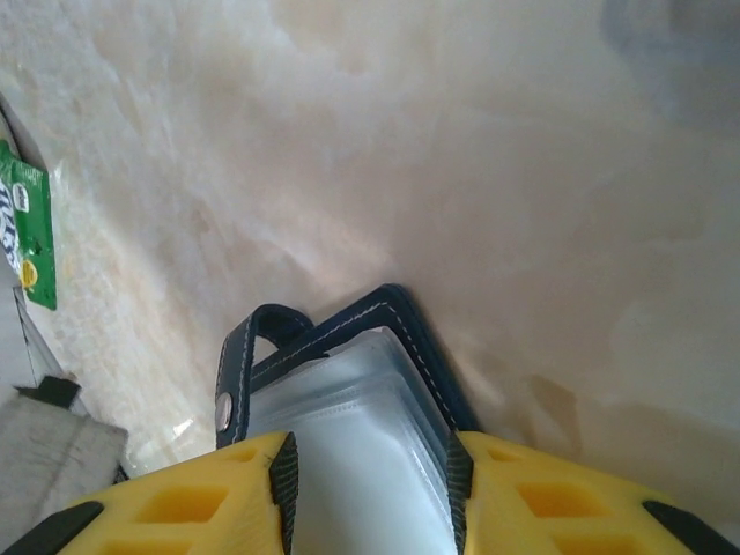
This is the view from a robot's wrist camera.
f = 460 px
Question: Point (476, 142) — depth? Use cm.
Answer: approx. 8.4 centimeters

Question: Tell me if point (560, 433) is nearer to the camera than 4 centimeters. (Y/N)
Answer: N

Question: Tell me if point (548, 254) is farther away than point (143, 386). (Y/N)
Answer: N

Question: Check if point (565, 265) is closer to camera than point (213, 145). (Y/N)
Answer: Y

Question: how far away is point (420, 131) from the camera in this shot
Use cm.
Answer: approx. 9.2 centimeters

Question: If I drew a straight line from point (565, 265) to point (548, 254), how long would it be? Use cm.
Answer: approx. 0.3 centimeters

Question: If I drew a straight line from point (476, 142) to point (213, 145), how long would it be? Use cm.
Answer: approx. 9.6 centimeters

